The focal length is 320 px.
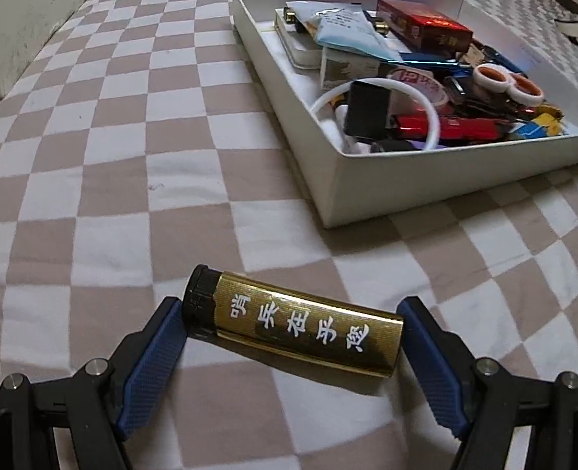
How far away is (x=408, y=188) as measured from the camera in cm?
13.9

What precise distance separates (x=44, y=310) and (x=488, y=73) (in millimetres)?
325

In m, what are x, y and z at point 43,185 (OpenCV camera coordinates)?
(-0.140, -0.026, 0.142)

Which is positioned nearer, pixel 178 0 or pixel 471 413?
pixel 471 413

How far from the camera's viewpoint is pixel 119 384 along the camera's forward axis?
0.216ft

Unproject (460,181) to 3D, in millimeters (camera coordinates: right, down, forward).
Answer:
(90, -27, 150)

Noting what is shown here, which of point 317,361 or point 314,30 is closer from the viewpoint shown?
point 317,361

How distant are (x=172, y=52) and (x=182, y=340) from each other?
0.794 feet

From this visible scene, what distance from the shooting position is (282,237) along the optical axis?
0.146 meters

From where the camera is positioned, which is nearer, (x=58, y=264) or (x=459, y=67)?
(x=58, y=264)

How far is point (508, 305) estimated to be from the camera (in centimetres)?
13.2

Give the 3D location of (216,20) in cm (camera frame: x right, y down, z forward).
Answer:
(-7.7, -22.2, 27.6)

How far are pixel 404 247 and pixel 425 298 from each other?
28 mm

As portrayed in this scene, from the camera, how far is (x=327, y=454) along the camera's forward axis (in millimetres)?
94

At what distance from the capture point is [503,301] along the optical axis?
0.133 m

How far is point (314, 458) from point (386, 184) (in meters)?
0.112

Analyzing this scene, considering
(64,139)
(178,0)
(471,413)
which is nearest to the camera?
(471,413)

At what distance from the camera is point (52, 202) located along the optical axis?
0.451 feet

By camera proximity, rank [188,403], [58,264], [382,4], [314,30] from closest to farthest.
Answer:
1. [188,403]
2. [58,264]
3. [314,30]
4. [382,4]

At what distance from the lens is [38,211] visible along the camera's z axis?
13.2 cm

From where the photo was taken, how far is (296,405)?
0.104 m

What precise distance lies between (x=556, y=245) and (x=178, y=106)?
0.265 m

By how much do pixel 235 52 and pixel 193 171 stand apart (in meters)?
0.145
